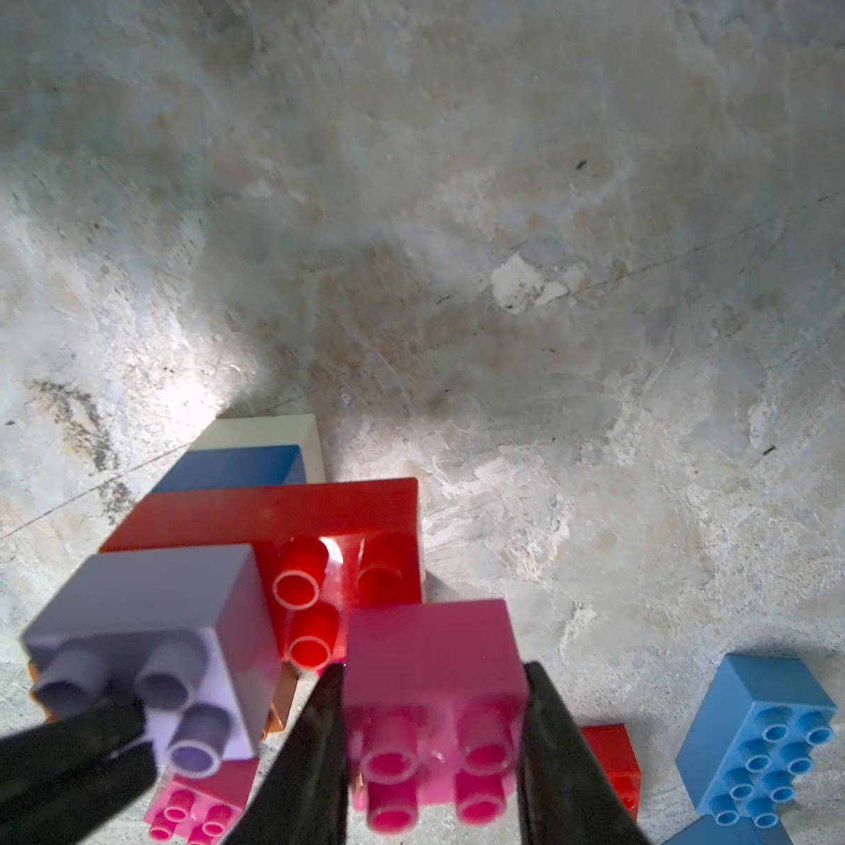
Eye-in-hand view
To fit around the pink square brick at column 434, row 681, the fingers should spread 3 centimetres.
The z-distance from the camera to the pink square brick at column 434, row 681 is 8 centimetres.
